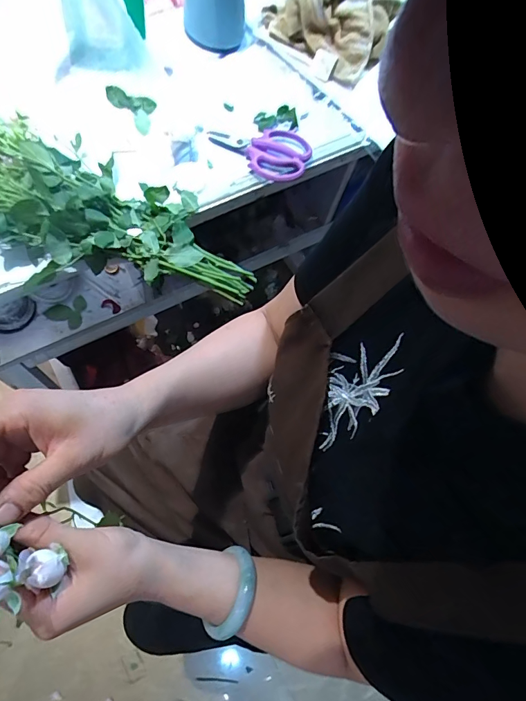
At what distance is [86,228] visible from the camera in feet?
1.690

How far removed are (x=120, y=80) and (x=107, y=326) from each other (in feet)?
1.227

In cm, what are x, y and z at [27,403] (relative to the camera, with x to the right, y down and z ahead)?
(-14.0, 3.2, 21.8)

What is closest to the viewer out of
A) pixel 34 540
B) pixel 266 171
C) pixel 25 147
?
pixel 34 540

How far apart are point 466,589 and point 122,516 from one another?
0.472 meters

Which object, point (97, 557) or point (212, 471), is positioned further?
point (212, 471)

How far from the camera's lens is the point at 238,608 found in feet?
0.897

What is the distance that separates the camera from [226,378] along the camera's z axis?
35.1cm

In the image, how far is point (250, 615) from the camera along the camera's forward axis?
0.907 feet

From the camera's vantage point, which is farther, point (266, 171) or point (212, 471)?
point (266, 171)

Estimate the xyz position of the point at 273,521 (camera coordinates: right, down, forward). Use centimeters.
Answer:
(1.1, 18.9, 41.4)

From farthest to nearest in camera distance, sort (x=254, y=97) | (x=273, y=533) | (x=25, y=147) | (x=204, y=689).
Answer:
1. (x=204, y=689)
2. (x=254, y=97)
3. (x=25, y=147)
4. (x=273, y=533)

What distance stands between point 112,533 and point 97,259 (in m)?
0.400

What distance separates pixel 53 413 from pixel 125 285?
0.544 m

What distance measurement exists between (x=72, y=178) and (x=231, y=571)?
0.526m

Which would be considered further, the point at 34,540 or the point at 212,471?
the point at 212,471

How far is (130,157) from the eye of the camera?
62.1cm

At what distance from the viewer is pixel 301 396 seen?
30.6 centimetres

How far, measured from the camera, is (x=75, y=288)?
2.286 feet

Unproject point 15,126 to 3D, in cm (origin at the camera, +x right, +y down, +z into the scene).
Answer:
(-35.0, -30.6, 57.7)

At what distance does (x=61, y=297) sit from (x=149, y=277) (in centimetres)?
25.5

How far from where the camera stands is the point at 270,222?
840 millimetres

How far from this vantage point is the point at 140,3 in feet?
2.074
